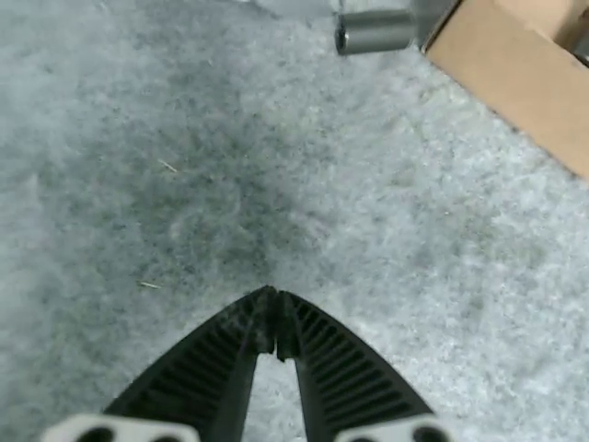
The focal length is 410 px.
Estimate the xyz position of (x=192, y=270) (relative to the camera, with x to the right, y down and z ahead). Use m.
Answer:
(-0.044, 0.019, 0.163)

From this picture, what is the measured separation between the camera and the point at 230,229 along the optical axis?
0.557 ft

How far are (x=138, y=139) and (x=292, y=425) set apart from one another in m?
0.132

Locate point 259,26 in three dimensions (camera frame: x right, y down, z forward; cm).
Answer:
(-2.2, -9.3, 19.7)

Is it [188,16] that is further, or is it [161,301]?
[188,16]

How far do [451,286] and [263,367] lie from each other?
8.6 cm

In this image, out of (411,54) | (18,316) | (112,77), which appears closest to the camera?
(18,316)

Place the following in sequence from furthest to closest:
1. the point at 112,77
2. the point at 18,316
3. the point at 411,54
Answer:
the point at 411,54 > the point at 112,77 > the point at 18,316

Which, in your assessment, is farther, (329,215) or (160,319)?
(329,215)

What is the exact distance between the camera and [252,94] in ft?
0.620

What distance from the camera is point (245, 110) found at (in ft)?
0.611

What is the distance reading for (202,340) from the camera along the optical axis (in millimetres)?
100

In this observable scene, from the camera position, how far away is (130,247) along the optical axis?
162mm

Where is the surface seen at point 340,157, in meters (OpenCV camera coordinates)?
(0.016, -0.029, 0.188)

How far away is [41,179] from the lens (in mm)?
165

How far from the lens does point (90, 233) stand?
0.161 metres

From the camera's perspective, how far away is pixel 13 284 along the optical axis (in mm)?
153

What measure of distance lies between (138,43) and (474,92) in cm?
15.9

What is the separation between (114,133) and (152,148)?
0.055ft

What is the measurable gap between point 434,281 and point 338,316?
1.79 inches

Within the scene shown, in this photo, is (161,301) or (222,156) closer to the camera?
(161,301)

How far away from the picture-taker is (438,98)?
8.05 inches

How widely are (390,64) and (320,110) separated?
4.4 cm
